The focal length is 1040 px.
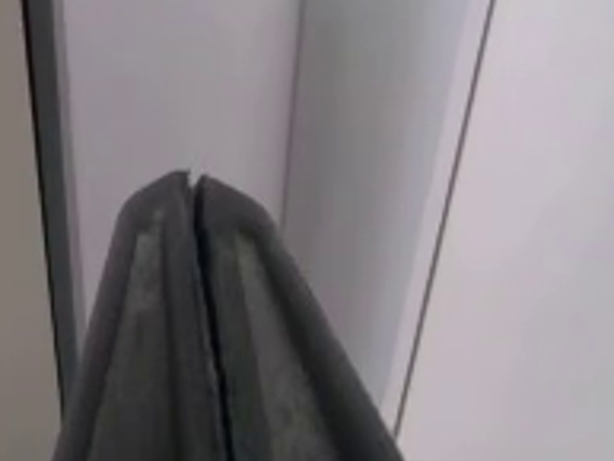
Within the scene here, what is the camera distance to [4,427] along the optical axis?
566 millimetres

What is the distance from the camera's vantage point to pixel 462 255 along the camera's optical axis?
559 mm

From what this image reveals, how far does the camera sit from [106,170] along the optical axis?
817 millimetres

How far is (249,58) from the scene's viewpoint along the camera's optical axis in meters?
0.773

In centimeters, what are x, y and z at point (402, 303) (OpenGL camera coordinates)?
(4.9, -4.0, -58.5)

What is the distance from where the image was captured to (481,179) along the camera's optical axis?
526 millimetres

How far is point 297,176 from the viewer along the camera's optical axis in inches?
31.50

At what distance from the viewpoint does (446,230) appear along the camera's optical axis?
21.49 inches

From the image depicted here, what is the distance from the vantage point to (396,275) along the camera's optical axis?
0.587 metres

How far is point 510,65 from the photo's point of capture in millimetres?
484
